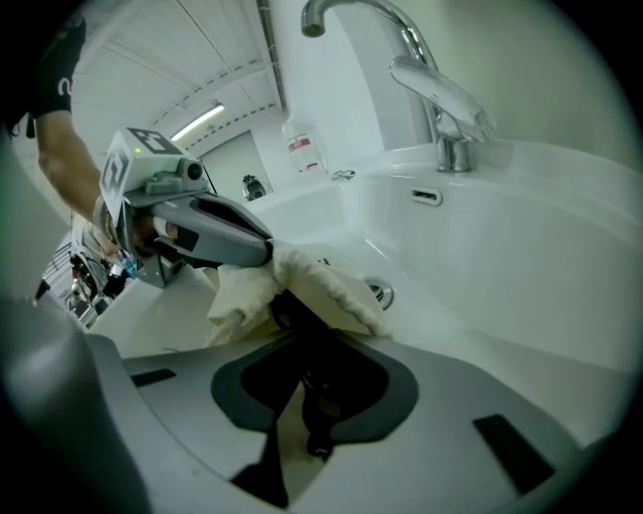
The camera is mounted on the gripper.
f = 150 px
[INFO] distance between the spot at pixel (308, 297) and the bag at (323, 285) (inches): 0.6
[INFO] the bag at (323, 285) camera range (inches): 4.2
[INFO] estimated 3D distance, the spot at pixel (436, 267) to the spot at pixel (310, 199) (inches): 13.9
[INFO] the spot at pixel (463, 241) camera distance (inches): 4.7
